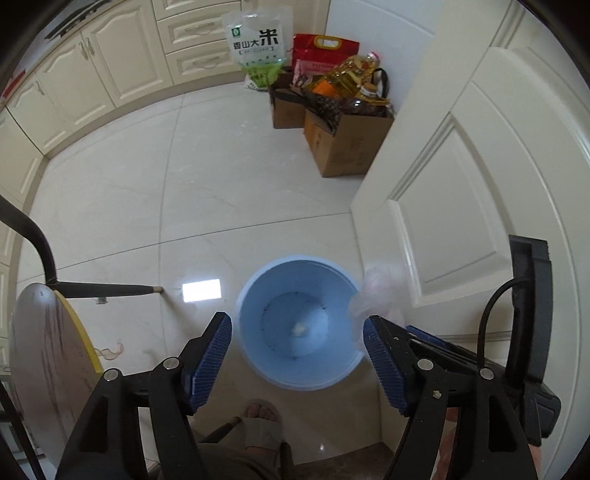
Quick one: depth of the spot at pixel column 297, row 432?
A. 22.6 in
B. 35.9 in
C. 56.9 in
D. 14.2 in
A

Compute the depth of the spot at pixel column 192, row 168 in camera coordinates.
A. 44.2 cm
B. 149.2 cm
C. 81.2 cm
C

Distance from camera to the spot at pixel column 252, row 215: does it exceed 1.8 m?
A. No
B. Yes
A

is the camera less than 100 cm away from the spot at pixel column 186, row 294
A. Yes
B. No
A

